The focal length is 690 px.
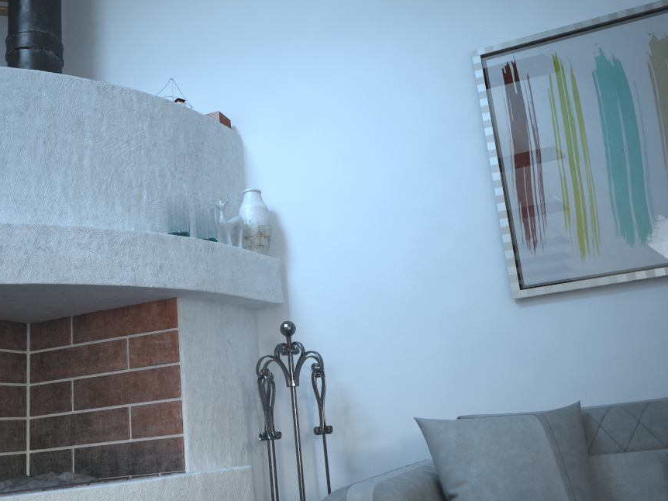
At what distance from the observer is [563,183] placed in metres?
2.97

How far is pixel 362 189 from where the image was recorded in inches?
131

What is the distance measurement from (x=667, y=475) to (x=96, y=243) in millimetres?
2089

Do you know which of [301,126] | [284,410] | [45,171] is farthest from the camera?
[301,126]

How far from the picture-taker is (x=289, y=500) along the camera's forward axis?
311 centimetres

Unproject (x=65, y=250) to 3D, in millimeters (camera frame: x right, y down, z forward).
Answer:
(-988, 2, 2525)

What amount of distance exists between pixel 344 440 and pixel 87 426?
1114mm

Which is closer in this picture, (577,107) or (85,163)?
(85,163)

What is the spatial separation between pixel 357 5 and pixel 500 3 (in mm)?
720

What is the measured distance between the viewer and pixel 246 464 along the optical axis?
3.00m

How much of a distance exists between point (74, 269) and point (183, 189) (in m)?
0.73

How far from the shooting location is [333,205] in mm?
3352

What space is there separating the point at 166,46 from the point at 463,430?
2846 mm

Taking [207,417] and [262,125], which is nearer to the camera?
[207,417]

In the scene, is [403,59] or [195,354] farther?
[403,59]

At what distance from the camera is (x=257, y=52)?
3.69 meters

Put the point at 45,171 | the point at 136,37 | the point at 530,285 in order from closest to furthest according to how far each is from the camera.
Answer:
the point at 45,171 < the point at 530,285 < the point at 136,37

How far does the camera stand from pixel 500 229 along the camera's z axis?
10.0 ft

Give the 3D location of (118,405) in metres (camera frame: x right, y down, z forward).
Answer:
(-0.91, 0.66, 2.88)

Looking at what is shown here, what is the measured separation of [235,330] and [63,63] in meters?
1.83

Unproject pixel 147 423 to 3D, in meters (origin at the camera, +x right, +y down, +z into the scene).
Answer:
(-0.77, 0.71, 2.81)

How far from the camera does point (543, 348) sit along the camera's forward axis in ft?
9.47

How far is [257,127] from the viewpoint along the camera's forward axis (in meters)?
3.59
